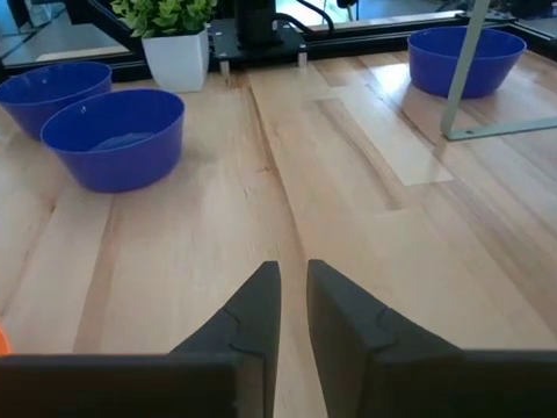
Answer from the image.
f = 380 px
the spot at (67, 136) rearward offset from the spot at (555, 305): 11.9 centimetres.
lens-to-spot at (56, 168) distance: 33.9 centimetres.
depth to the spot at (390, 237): 25.6 centimetres.
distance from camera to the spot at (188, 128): 39.2 centimetres.
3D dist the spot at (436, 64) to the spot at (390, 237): 24.4 centimetres.
